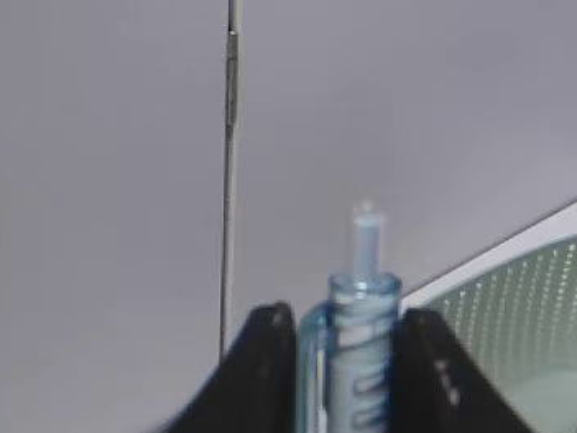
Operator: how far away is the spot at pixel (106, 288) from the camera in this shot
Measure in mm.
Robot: 360 mm
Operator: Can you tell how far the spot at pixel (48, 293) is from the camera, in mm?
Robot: 341 mm
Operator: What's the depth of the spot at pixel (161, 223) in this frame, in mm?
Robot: 360 mm
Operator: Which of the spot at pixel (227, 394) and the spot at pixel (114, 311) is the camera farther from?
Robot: the spot at pixel (114, 311)
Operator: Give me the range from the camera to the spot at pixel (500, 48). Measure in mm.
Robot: 454 mm
